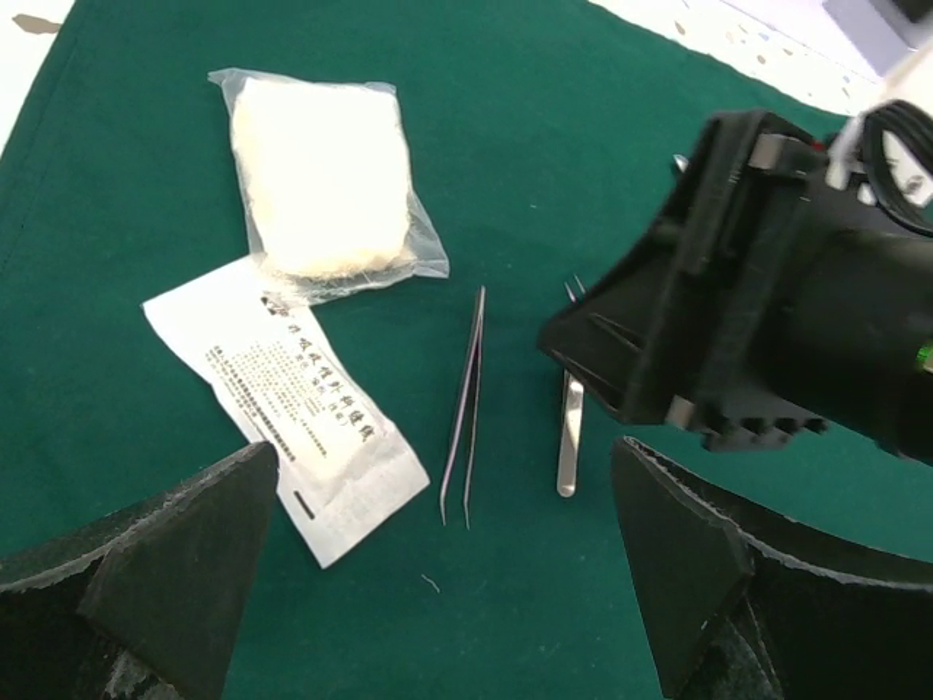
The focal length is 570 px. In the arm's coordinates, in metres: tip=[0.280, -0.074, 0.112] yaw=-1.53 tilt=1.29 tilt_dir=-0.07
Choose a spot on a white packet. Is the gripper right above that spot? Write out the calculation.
White packet: at (352, 470)
Going straight down, the gripper lands at: (361, 506)
Error right in the image ~ -0.004 m
Error up in the image ~ 0.014 m
Image right, in the arm's axes = (cos(yaw), sin(yaw)) = (cos(-1.53), sin(-1.53)) = (0.041, -0.999)
Image up, in the arm's axes = (-sin(yaw), cos(yaw)) = (0.999, 0.041)
Move = error right * image right + error up * image up = -0.004 * (0.041, -0.999) + 0.014 * (0.999, 0.041) = (0.014, 0.005) m
Goal = tip + move = (0.280, -0.074) + (0.014, 0.005) = (0.294, -0.069) m
Length of the move = sqrt(0.014**2 + 0.005**2) = 0.015 m
Lined up (within 0.02 m)? 0.015 < 0.02, so yes
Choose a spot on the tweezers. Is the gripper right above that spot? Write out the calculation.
Tweezers: at (468, 401)
Going straight down, the gripper lands at: (361, 506)
Error right in the image ~ 0.048 m
Error up in the image ~ 0.052 m
Image right, in the arm's axes = (cos(yaw), sin(yaw)) = (cos(-1.53), sin(-1.53)) = (0.041, -0.999)
Image up, in the arm's axes = (-sin(yaw), cos(yaw)) = (0.999, 0.041)
Move = error right * image right + error up * image up = 0.048 * (0.041, -0.999) + 0.052 * (0.999, 0.041) = (0.054, -0.046) m
Goal = tip + move = (0.280, -0.074) + (0.054, -0.046) = (0.334, -0.120) m
Length of the move = sqrt(0.054**2 + (-0.046)**2) = 0.071 m
Lined up (within 0.02 m)? 0.071 >= 0.02, so no
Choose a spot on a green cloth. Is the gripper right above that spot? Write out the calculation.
Green cloth: at (548, 110)
Going straight down, the gripper lands at: (361, 506)
Error right in the image ~ 0.103 m
Error up in the image ~ 0.263 m
Image right, in the arm's axes = (cos(yaw), sin(yaw)) = (cos(-1.53), sin(-1.53)) = (0.041, -0.999)
Image up, in the arm's axes = (-sin(yaw), cos(yaw)) = (0.999, 0.041)
Move = error right * image right + error up * image up = 0.103 * (0.041, -0.999) + 0.263 * (0.999, 0.041) = (0.267, -0.092) m
Goal = tip + move = (0.280, -0.074) + (0.267, -0.092) = (0.547, -0.166) m
Length of the move = sqrt(0.267**2 + (-0.092)**2) = 0.282 m
Lined up (within 0.02 m)? 0.282 >= 0.02, so no
